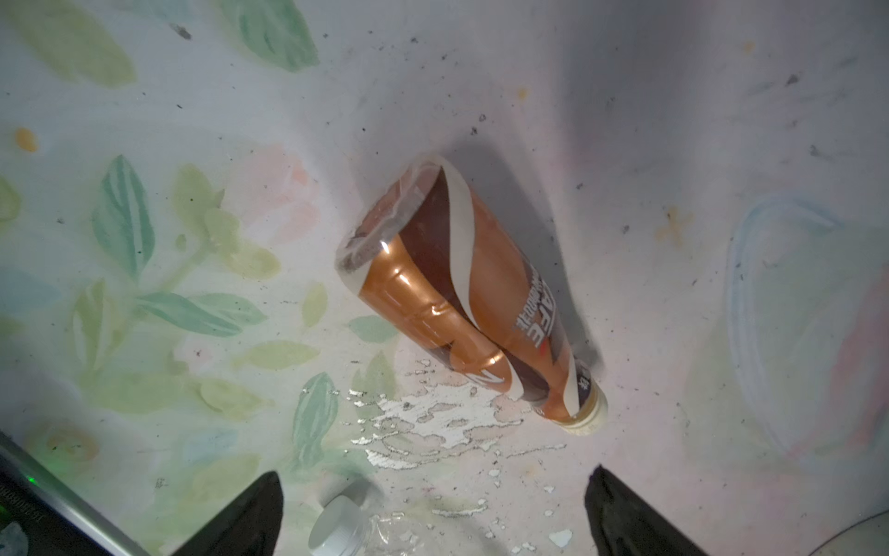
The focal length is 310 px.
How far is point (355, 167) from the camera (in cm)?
14.3
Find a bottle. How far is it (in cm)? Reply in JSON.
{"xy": [430, 261], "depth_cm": 10.1}
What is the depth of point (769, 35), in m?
0.15
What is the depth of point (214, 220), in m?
0.14
